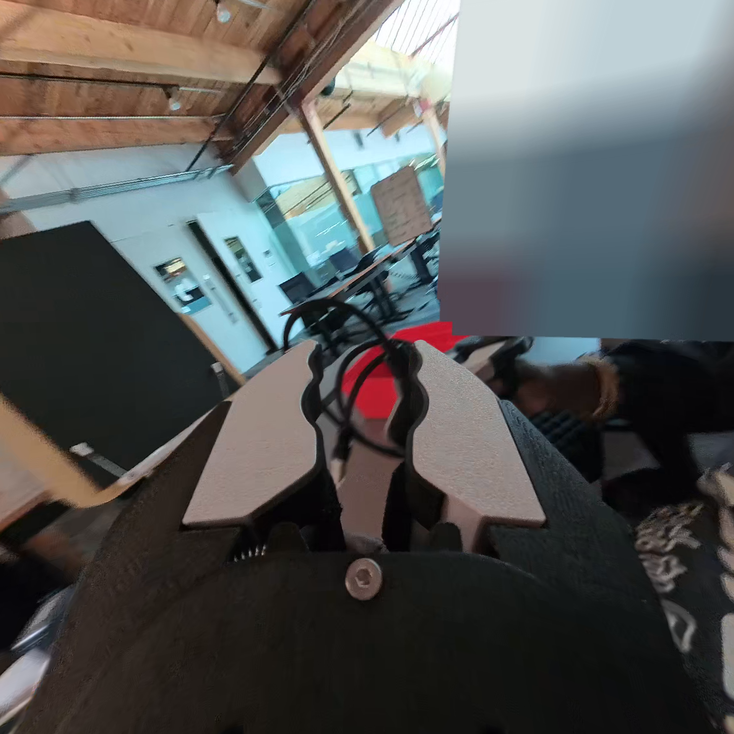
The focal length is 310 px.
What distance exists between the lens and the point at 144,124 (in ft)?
12.647

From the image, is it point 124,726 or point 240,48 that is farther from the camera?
point 240,48

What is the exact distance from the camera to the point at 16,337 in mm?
493

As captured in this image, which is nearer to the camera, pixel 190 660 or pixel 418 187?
pixel 190 660

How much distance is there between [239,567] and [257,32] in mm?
5260

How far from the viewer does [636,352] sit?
331mm

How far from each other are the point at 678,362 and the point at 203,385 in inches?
28.59

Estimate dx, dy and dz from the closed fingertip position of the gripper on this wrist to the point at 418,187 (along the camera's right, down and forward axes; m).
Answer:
(0.253, -0.878, 1.380)

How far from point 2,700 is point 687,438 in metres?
0.965

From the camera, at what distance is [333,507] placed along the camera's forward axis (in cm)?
40.2

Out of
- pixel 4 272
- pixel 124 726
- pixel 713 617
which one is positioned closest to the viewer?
pixel 124 726

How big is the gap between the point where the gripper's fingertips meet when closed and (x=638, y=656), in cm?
11.9

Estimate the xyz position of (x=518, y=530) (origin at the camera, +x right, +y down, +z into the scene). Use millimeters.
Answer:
(30, 32, 60)

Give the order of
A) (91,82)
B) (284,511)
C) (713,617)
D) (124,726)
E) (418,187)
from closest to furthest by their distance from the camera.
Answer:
(124,726), (284,511), (713,617), (418,187), (91,82)

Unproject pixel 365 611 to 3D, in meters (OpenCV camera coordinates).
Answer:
(0.000, 0.036, 0.046)

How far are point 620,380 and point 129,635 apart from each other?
0.403m

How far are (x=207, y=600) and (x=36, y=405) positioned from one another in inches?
25.87

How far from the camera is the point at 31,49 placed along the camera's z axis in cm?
220.8

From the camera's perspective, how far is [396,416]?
252 mm

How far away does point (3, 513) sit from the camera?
1262 mm

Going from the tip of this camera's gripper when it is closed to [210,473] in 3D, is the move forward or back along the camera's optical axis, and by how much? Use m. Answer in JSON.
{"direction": "back", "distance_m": 0.073}

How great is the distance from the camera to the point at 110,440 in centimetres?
51.8

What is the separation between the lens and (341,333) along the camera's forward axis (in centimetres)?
349.7

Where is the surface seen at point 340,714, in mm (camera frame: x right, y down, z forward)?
(-3, 42, 37)

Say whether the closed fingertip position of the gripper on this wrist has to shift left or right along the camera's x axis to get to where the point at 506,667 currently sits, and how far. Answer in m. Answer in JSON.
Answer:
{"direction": "right", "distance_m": 0.019}

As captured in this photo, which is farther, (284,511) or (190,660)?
(284,511)

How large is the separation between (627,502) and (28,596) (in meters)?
2.475
